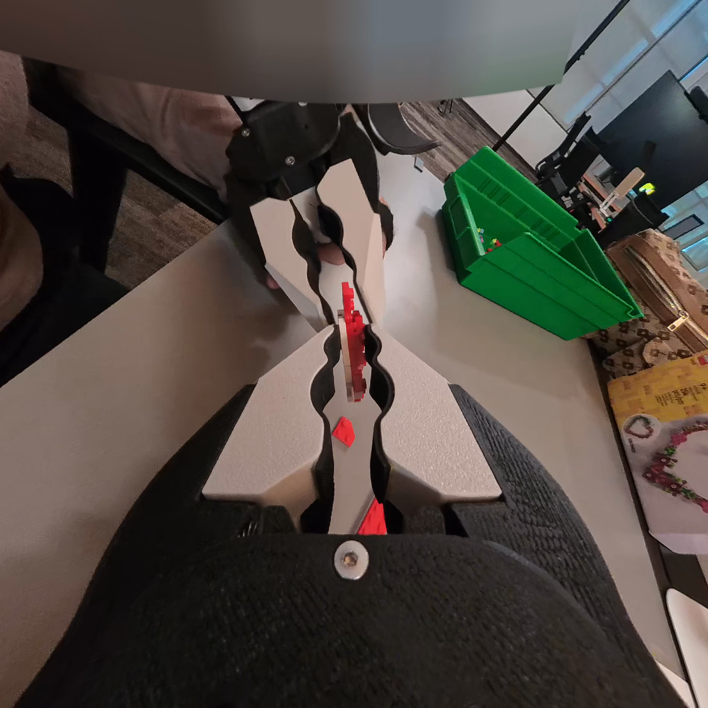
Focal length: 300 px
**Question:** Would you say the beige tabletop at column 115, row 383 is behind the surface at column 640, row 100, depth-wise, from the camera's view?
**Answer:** no

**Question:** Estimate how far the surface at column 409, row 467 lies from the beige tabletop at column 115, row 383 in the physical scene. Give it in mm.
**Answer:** about 168mm

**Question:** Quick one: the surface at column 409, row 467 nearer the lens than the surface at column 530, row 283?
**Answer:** yes

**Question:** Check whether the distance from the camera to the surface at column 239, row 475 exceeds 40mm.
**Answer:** yes

